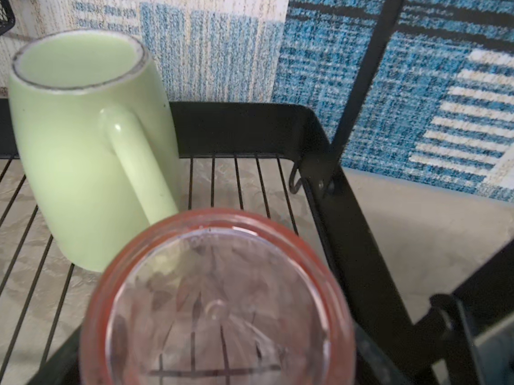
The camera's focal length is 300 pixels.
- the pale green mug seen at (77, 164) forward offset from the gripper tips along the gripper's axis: 5.4 centimeters
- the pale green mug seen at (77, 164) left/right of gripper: Left
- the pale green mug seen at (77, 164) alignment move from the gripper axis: 6.0 centimeters left, then 3.1 centimeters up
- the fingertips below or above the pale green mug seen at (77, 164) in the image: Below
